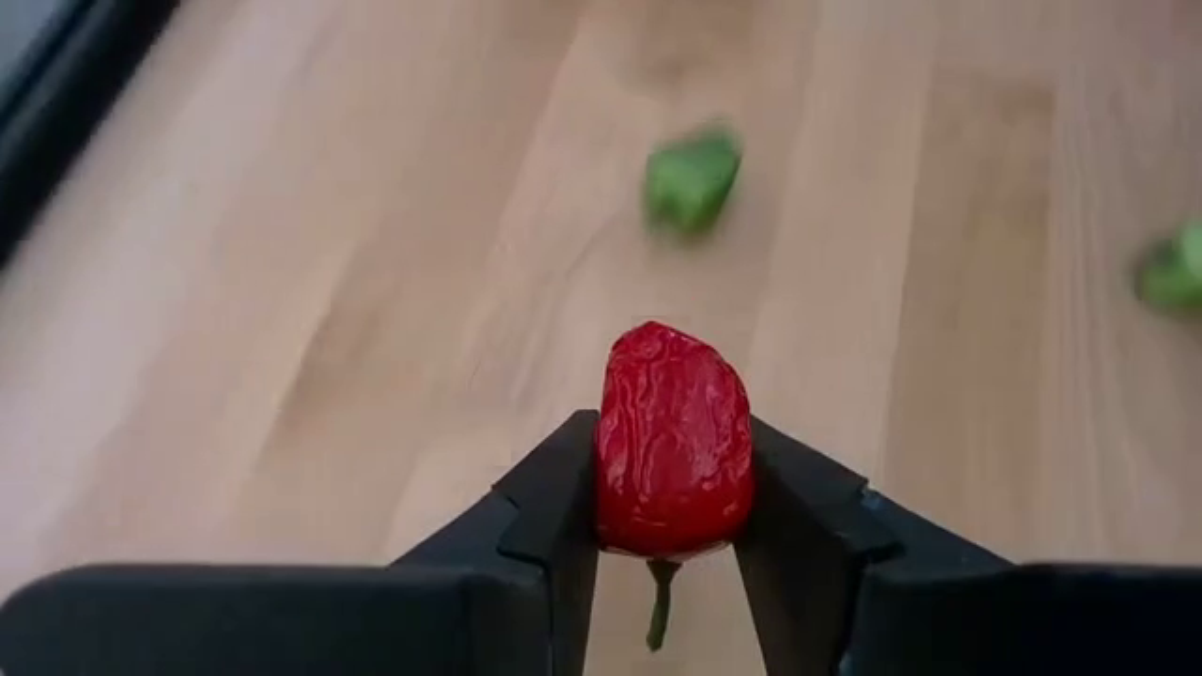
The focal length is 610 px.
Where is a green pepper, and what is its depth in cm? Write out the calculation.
Location: (695, 160)
Edges: (671, 227), (706, 128)
Size in pixels = sqrt((706 - 671)**2 + (227 - 128)**2) = 105 px
Actual size ~ 3.4 cm
Distance = focal length * actual size / size in pixels = 610 * 3.4 / 105 = 19.8 cm
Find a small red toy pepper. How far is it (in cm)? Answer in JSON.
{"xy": [673, 429], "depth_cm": 9.2}
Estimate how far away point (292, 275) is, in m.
0.205
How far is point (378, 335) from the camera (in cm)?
19.9
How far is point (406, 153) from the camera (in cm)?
22.1
